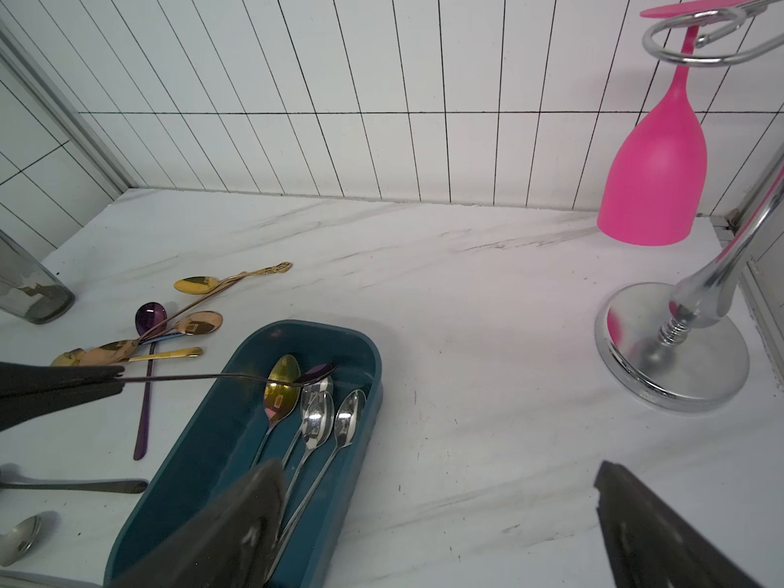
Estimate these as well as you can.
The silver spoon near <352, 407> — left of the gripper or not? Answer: Yes
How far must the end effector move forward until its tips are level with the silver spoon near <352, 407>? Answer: 19.7 cm
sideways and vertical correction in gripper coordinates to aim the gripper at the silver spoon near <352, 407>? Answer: 9.3 cm to the left / 16.6 cm down
